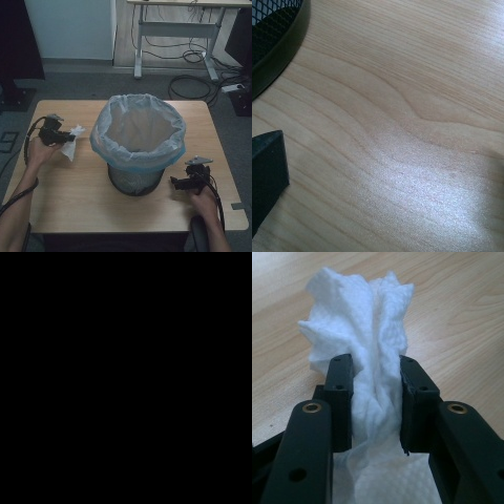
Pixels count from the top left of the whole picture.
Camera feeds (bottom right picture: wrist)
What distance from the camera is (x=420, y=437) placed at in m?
0.09

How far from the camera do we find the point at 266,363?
16.0 cm

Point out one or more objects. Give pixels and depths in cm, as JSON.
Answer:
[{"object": "tissue", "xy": [373, 357], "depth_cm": 10.6}]

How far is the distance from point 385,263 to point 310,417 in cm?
20.1

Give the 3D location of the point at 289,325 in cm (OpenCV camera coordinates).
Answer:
(-7.1, -4.2, 17.6)

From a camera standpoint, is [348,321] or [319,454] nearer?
[319,454]

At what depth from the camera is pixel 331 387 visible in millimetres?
80

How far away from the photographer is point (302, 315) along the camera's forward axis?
182 millimetres

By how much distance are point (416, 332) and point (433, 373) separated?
1.54 inches

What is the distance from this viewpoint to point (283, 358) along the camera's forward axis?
164 mm

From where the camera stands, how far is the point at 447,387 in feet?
0.60

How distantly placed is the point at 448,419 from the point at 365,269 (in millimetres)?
188

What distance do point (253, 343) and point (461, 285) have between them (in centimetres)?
20.1

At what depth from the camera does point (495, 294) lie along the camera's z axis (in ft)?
0.78

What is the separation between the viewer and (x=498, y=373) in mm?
201

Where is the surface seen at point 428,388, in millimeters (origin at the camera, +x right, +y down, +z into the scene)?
(18, 4, 82)

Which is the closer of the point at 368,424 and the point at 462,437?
the point at 462,437

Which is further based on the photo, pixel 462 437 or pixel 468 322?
pixel 468 322
